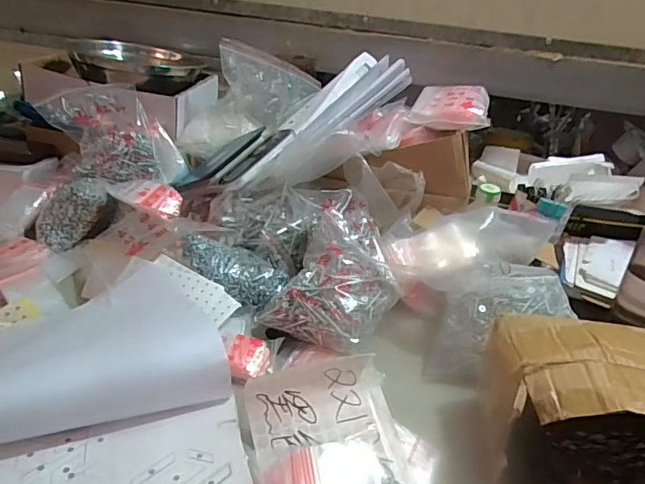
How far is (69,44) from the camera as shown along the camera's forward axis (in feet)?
2.676

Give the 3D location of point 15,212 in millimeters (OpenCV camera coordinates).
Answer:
(-450, -44, 717)

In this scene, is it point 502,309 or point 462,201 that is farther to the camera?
point 462,201

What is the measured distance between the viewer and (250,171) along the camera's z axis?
2.156ft

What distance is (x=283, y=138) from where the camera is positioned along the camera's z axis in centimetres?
70.0

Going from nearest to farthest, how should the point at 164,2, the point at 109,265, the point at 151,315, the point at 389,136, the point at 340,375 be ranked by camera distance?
the point at 340,375
the point at 151,315
the point at 109,265
the point at 389,136
the point at 164,2

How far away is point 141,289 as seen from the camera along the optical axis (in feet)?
1.821

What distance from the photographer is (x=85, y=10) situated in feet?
3.258

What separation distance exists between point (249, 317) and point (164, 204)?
0.233 m

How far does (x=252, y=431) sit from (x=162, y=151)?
1.635 ft

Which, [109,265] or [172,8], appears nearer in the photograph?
[109,265]

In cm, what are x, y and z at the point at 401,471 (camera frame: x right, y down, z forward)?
(6.6, 19.1, 40.7)

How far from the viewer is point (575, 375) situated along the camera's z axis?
1.207ft

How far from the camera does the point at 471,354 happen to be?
0.522 metres

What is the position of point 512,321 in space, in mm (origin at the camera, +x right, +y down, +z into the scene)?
(178, 74, 459)

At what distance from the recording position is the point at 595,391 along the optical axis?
13.88 inches

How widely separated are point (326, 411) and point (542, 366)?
18.9 cm

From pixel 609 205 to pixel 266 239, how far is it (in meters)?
0.574

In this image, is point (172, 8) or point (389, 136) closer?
point (389, 136)

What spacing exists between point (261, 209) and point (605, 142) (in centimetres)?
78.4

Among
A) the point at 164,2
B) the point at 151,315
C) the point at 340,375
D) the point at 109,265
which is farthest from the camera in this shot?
the point at 164,2

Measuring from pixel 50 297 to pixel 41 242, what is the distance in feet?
0.441

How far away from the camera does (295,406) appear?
443mm
